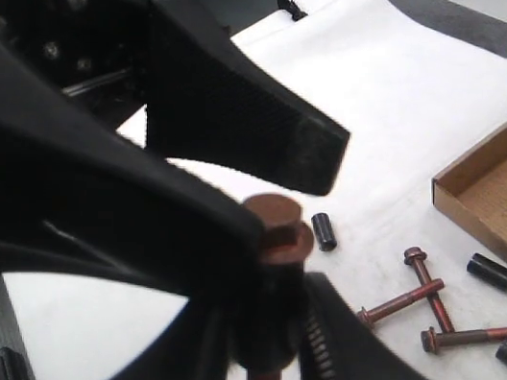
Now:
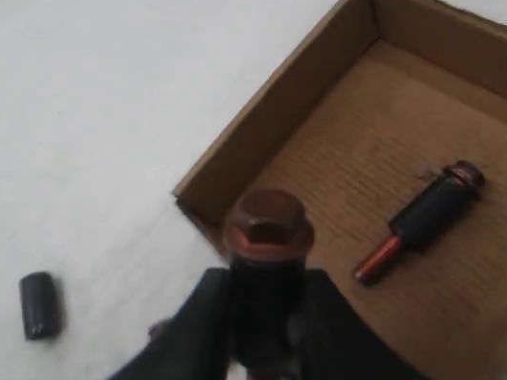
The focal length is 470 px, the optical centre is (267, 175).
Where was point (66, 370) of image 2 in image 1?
[339, 270]
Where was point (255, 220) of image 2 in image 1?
moved
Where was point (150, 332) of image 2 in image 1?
[398, 256]
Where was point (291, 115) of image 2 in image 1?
[497, 157]
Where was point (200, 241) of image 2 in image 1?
[430, 215]
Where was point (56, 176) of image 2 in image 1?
hidden
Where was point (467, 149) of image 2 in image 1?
out of view
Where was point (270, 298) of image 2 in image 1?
moved
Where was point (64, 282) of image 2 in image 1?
[334, 224]
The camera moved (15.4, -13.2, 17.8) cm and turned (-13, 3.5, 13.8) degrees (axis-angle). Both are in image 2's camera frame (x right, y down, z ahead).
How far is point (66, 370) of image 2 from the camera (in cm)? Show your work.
Same point in image 1: (339, 270)
Lens distortion: small
Corrected for the turn = (339, 270) rotated by (13, -3.5, -13.8) degrees = (317, 147)
Disparity in x = 317 − 66 = 251 px
Pixels from centre = 317 − 267 = 50 px
Depth = (focal length × move right − pixels from centre × move ahead) ÷ disparity = (470 × 15.4 − 50 × 17.8) ÷ 251 = (7238 − 890) ÷ 251 = 6348 ÷ 251 = 25.3 cm
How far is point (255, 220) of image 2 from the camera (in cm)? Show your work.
Same point in image 1: it moved, so can't triangulate
Estimated depth ≈ 10.3 cm
